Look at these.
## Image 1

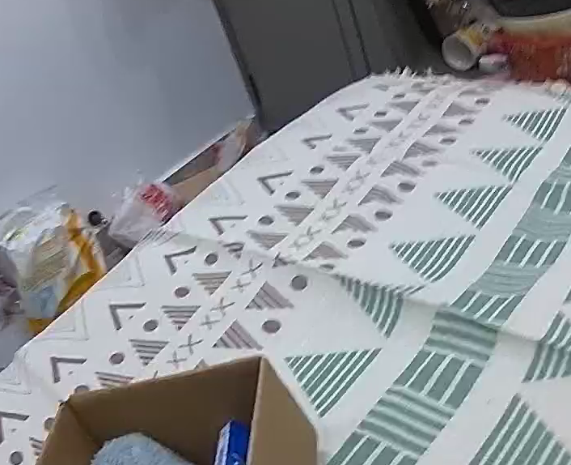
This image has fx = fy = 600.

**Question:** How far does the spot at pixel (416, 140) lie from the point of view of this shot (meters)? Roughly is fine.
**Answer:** The camera is 0.7 m from the spot at pixel (416, 140).

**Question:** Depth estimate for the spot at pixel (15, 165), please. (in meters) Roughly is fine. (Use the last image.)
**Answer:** It's about 1.4 m away.

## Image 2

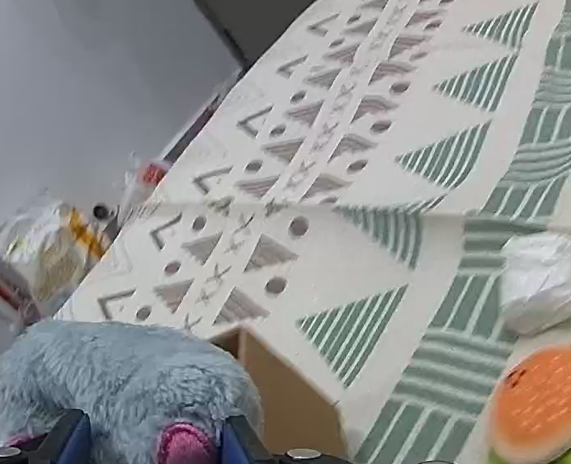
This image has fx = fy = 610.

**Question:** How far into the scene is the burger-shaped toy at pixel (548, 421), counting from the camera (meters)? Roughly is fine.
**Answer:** The camera is 0.2 m from the burger-shaped toy at pixel (548, 421).

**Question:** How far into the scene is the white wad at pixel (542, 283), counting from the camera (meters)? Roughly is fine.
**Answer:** The depth is 0.3 m.

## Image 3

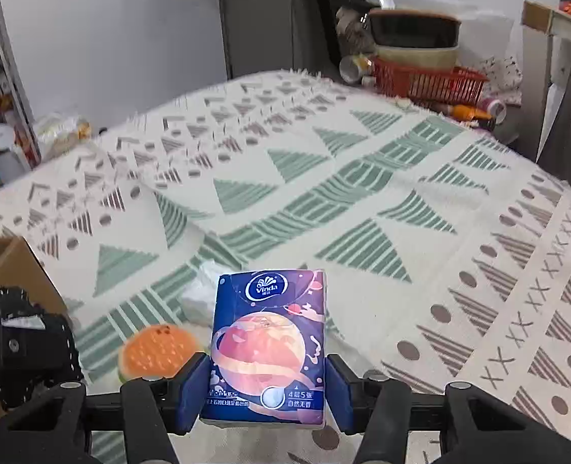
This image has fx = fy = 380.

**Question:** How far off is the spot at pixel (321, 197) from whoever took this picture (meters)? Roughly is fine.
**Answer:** 0.4 m.

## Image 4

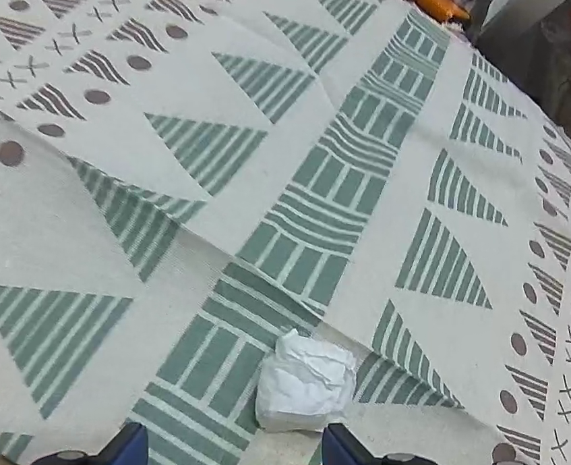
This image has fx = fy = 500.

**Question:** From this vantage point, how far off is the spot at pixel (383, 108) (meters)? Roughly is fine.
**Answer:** Somewhere near 0.4 m.

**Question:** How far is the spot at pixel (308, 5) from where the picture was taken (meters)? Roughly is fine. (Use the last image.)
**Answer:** The camera is 0.4 m from the spot at pixel (308, 5).

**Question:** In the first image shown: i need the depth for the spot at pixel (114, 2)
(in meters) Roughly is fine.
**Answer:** It's 1.5 m away.

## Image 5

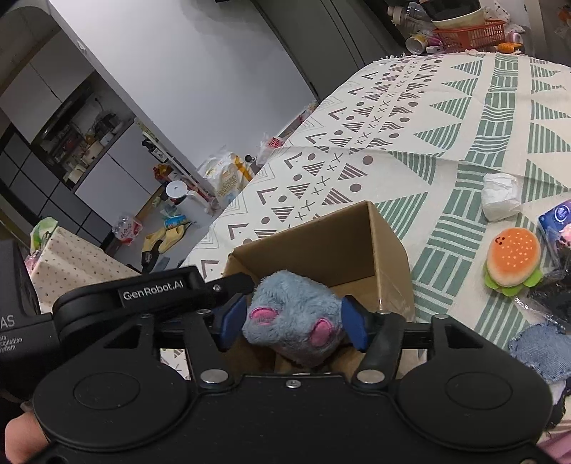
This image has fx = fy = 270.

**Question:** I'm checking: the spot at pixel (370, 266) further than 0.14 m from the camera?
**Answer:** yes

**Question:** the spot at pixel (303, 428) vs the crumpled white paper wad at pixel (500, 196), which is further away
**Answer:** It's the crumpled white paper wad at pixel (500, 196).

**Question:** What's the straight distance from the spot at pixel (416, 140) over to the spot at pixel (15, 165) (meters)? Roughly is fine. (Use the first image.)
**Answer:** My estimate is 1.1 m.

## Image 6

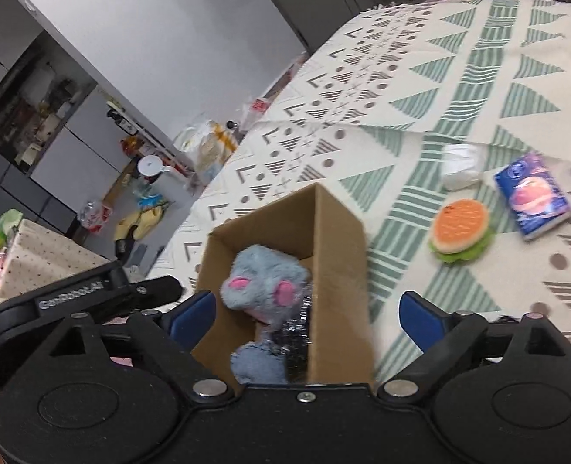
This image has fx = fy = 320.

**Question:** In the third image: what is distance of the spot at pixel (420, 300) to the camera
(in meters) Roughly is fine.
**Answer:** Somewhere near 0.3 m.

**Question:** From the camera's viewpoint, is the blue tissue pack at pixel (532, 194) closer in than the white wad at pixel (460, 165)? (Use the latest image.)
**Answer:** yes

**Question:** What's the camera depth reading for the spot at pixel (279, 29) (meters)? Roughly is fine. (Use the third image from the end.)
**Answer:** The camera is 0.4 m from the spot at pixel (279, 29).

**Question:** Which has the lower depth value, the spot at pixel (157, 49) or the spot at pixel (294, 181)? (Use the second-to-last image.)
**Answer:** It's the spot at pixel (294, 181).

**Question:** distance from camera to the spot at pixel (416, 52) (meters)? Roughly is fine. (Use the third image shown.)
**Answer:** Looks like 0.5 m.

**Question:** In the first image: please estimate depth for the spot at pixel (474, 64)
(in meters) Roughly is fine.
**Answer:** About 0.9 m.

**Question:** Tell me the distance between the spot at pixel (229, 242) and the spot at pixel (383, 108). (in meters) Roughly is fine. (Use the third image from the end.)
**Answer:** It comes to 0.2 m.

